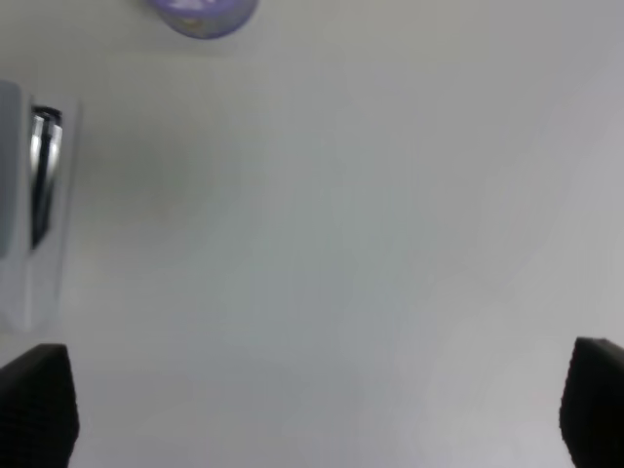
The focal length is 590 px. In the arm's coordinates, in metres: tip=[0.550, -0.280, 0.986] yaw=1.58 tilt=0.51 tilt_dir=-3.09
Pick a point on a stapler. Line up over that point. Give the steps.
Stapler: pixel (35, 210)
Going straight down, the gripper lands at: (314, 330)
Error right in the image ≈ -0.141 m
Error up in the image ≈ 0.063 m
Image right, in the arm's axes = (cos(yaw), sin(yaw)) = (cos(1.58), sin(1.58)) = (-0.009, 1.000)
Image up, in the arm's axes = (-sin(yaw), cos(yaw)) = (-1.000, -0.009)
Move = error right × image right + error up × image up = -0.141 × (-0.009, 1.000) + 0.063 × (-1.000, -0.009) = (-0.062, -0.142) m
New position = tip + move = (0.550, -0.280) + (-0.062, -0.142) = (0.488, -0.422) m
Distance to move = √((-0.062)² + (-0.142)²) = 0.155 m
Lined up before the move (within 0.02 m)? 0.155 ≥ 0.02, so no
